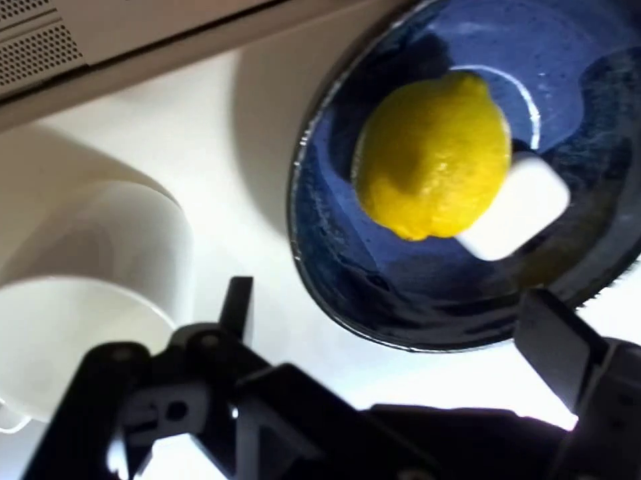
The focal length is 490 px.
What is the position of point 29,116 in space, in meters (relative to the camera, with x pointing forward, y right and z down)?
(0.250, -0.152, -0.065)

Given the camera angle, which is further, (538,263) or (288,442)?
(538,263)

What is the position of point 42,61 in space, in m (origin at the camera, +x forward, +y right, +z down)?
(0.388, -0.225, -0.144)

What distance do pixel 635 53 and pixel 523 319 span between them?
0.464 ft

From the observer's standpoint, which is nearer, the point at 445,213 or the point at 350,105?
the point at 445,213

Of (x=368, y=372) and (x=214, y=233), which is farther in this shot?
(x=368, y=372)

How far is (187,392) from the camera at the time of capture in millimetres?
111

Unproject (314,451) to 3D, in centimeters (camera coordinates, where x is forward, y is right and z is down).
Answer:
(7.8, -0.1, 3.4)

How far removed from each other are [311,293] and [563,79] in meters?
0.16

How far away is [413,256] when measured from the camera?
31.0 cm

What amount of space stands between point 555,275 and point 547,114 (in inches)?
3.48

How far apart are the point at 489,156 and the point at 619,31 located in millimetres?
77

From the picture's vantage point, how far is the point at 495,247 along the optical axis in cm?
27.8

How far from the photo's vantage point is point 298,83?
0.820 feet

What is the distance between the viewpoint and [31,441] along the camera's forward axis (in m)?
0.40

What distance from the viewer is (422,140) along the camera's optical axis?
0.21 meters

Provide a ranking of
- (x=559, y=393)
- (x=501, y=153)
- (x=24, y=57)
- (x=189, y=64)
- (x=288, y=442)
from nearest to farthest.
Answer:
(x=288, y=442) → (x=559, y=393) → (x=501, y=153) → (x=189, y=64) → (x=24, y=57)

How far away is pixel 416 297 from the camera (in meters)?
0.30

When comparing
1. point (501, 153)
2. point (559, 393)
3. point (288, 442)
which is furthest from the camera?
point (501, 153)

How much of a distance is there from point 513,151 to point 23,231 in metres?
0.28

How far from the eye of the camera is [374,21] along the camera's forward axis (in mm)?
234

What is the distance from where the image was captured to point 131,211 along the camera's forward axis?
9.46 inches

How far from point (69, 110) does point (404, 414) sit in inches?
9.06
